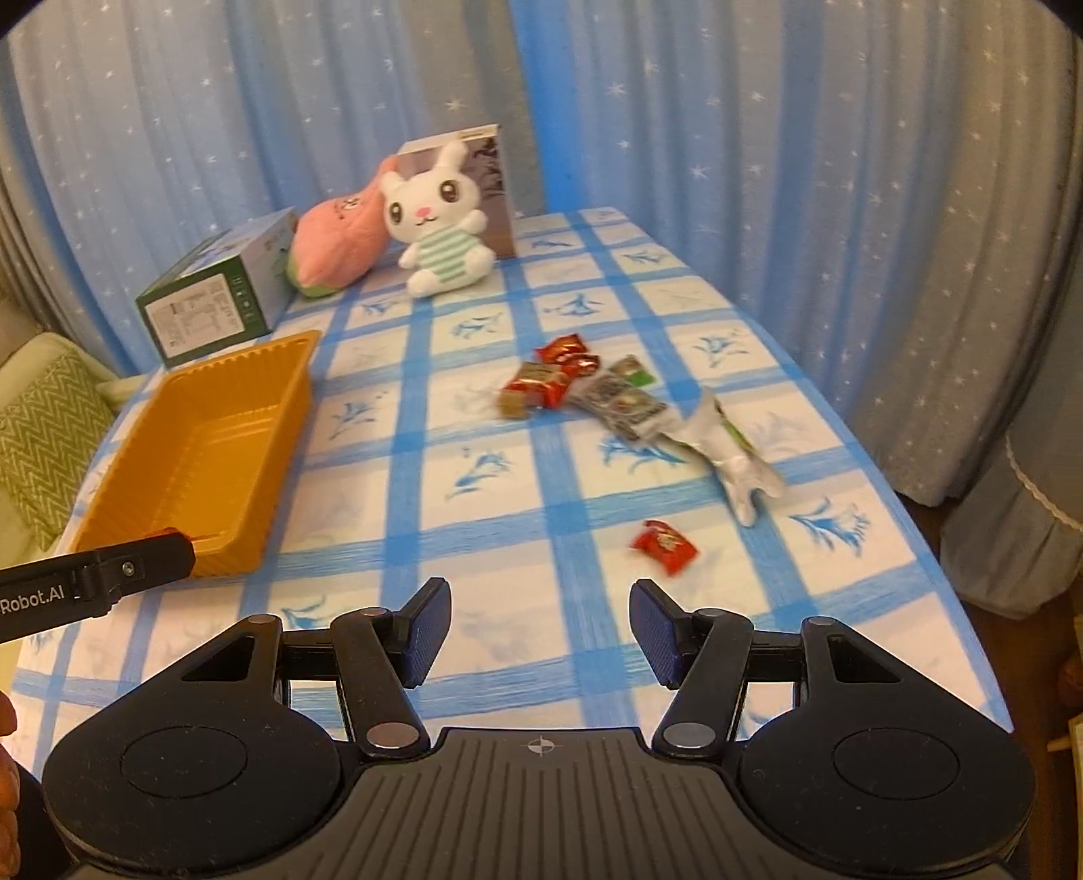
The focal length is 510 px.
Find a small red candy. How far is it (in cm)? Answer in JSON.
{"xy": [665, 545], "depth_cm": 29.6}
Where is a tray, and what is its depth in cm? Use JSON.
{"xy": [251, 356], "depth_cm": 45.7}
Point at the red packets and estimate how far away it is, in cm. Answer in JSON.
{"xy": [542, 386], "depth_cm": 40.5}
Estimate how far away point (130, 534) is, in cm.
35.3
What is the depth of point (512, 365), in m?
0.47
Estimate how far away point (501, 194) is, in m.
0.60
